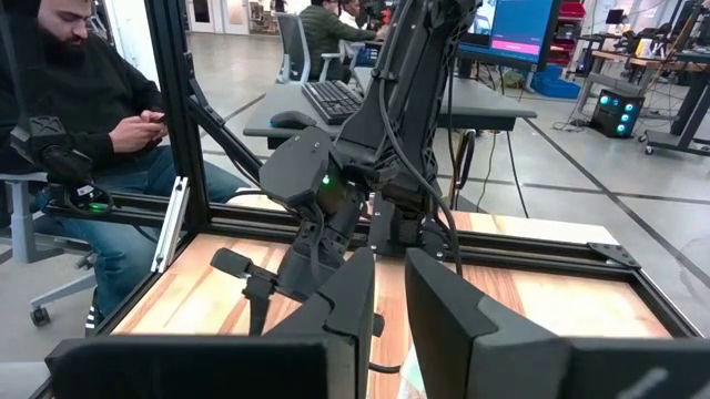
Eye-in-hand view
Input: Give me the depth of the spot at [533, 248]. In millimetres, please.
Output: 625 mm
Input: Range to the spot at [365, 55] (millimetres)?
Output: 3321 mm
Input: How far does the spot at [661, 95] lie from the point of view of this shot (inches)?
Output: 174 in
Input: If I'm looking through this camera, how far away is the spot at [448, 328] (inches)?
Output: 3 in
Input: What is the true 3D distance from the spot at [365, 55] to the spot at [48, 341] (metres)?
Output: 3.00 m
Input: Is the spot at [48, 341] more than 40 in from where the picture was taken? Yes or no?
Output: Yes
